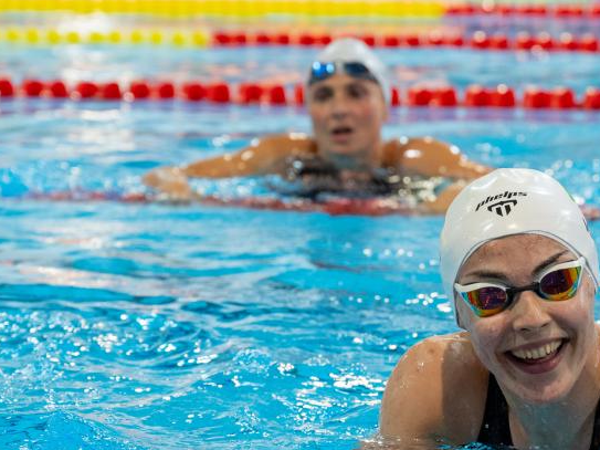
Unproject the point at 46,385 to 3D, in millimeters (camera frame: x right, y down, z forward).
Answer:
(-637, 405, 4281)

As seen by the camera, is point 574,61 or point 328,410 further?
point 574,61

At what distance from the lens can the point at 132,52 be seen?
1235 centimetres

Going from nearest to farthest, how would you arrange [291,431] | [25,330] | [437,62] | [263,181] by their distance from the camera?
[291,431], [25,330], [263,181], [437,62]

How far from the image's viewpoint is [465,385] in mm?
3253

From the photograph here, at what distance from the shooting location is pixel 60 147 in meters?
8.12

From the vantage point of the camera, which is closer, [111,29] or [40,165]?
[40,165]

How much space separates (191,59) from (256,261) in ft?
21.0

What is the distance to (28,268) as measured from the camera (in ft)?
18.2

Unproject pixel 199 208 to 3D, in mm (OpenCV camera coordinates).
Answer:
(-387, -64, 6541)

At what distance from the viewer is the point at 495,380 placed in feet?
10.8

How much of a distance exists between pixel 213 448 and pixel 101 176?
3.71 metres

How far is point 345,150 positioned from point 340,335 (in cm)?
196

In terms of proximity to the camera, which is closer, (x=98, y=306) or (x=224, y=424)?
(x=224, y=424)

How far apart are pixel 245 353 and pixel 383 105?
229 cm

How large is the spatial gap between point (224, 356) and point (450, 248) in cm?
159

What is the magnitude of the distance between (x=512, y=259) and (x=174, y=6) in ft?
41.3

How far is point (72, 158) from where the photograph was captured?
7.79m

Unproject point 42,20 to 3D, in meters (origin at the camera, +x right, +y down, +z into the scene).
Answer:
(-2.14, -1.71, 14.27)

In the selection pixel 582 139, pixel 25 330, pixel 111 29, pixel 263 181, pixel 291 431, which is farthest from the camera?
pixel 111 29

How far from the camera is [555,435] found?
3231mm

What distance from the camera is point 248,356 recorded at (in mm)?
4519

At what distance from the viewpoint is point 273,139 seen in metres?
6.97
